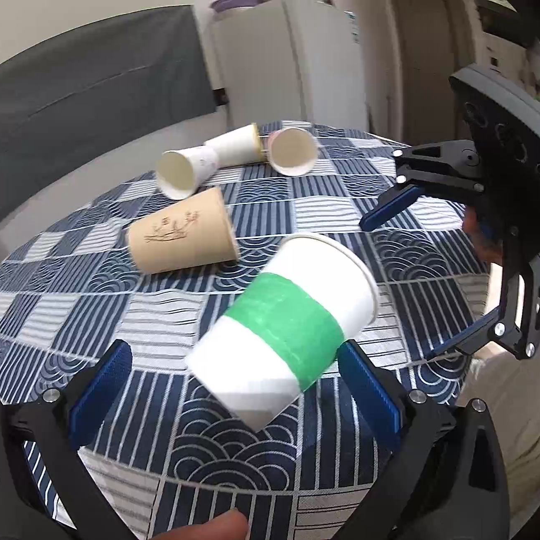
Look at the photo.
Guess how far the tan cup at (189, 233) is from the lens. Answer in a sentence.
From the lens, the tan cup at (189, 233) is about 0.191 m away.
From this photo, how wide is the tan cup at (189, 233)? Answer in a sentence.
The tan cup at (189, 233) is approximately 0.053 m in width.
